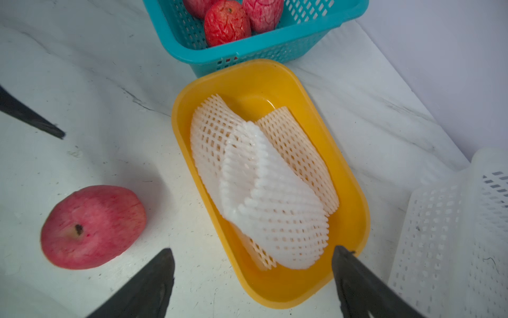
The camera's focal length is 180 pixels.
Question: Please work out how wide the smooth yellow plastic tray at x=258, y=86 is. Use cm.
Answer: 16.5 cm

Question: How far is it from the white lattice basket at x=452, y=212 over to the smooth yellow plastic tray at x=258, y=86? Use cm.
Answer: 28.0 cm

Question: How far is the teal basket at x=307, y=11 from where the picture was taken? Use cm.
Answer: 29.3 cm

